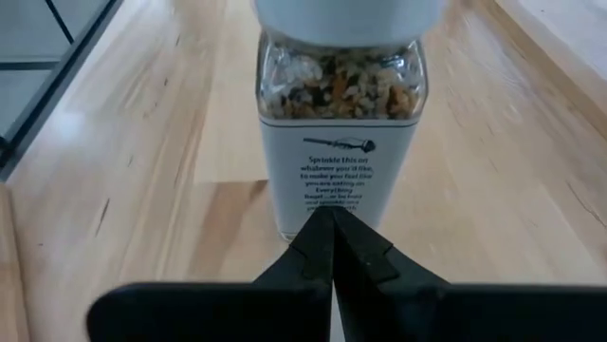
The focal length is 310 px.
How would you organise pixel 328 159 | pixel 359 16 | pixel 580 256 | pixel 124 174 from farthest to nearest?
pixel 124 174
pixel 580 256
pixel 328 159
pixel 359 16

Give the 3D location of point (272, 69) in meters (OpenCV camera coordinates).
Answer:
(-0.007, -0.024, 0.074)

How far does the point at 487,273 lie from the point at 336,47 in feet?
0.372

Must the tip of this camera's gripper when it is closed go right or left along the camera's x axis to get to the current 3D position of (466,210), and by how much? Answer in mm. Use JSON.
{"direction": "right", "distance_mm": 65}

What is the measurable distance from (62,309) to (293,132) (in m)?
0.118

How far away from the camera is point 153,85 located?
20.6cm

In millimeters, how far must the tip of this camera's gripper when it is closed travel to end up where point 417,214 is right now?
54

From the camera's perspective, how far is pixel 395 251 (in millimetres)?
72

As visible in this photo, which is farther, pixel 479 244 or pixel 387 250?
pixel 479 244

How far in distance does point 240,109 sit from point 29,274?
0.126 metres

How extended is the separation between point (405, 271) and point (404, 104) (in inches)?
1.50

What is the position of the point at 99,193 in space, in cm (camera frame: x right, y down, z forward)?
(-10.2, 1.1, 15.3)

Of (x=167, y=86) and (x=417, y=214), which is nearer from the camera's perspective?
(x=417, y=214)

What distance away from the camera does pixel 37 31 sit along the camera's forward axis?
175.4cm

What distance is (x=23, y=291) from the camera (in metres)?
0.124

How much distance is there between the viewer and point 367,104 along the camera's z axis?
7.4 centimetres

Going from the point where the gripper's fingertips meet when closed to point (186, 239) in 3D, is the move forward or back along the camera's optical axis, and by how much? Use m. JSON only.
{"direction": "forward", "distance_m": 0.028}

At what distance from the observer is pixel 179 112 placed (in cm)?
18.9

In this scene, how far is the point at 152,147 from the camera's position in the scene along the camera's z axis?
0.171 m

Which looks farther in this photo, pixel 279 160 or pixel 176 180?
pixel 176 180

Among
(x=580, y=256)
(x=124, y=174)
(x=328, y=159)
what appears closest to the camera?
(x=328, y=159)

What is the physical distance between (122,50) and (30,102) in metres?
0.070

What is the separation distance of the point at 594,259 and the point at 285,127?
143mm

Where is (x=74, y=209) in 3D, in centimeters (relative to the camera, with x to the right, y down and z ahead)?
(-11.0, 1.8, 14.7)

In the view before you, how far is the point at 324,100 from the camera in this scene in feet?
0.242

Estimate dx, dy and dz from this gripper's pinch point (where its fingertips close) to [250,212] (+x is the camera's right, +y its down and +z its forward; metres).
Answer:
(-0.035, 0.001, 0.036)

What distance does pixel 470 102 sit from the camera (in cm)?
18.9
